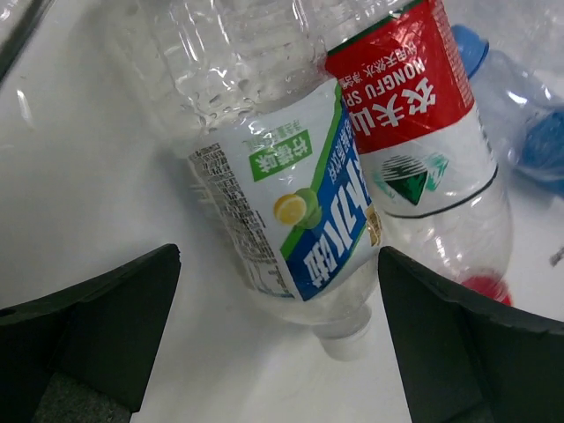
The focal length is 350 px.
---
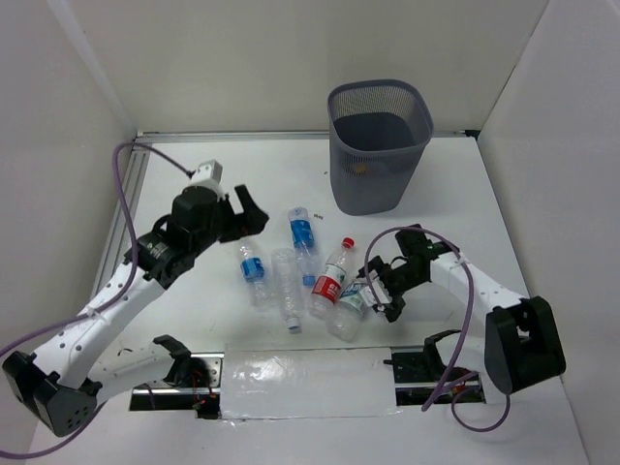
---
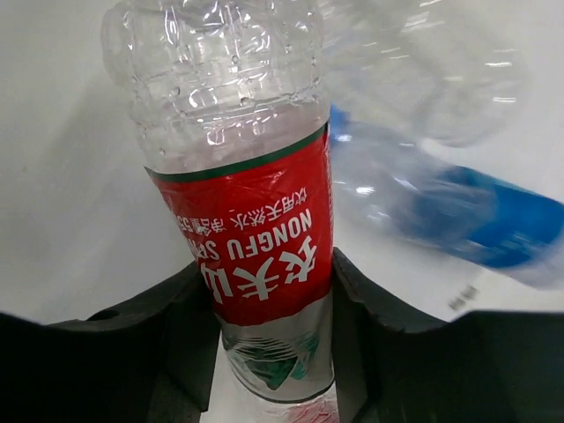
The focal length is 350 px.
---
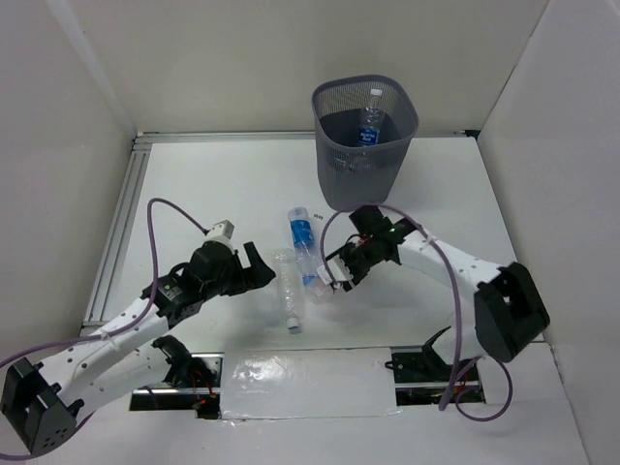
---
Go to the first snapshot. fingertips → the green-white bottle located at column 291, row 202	1.4 inches
